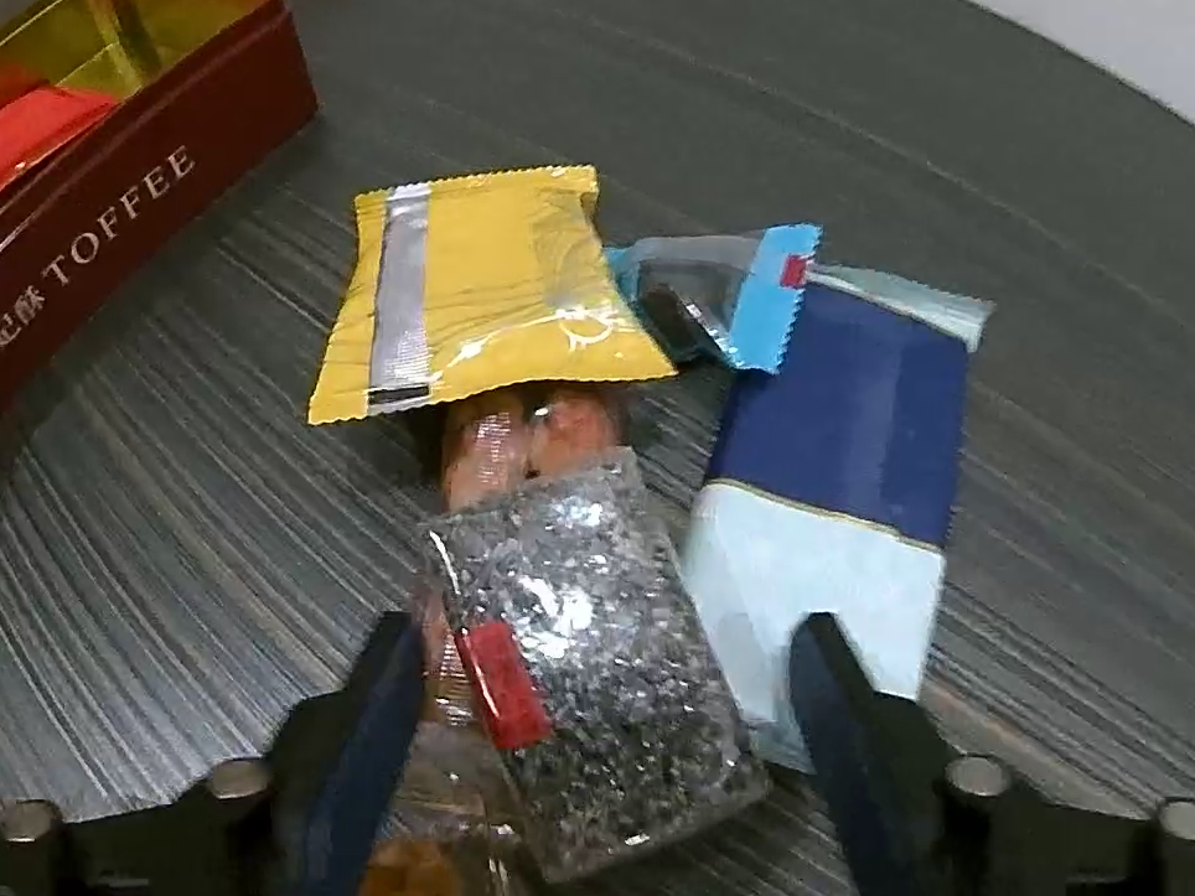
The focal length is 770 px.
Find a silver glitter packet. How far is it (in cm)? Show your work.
Location: (606, 705)
Opposite edges: (480, 710), (698, 621)
Span in pixels = √((698 − 480)² + (710 − 621)²) = 235 px
Physical span ≈ 3.6 cm
Distance from the camera = focal length × physical span ÷ span in pixels = 770 × 3.6 ÷ 235 = 11.8 cm
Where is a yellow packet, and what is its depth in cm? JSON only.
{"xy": [482, 280], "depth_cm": 17.5}
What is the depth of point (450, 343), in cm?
16.1
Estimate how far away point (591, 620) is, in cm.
11.3
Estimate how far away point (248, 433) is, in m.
0.184
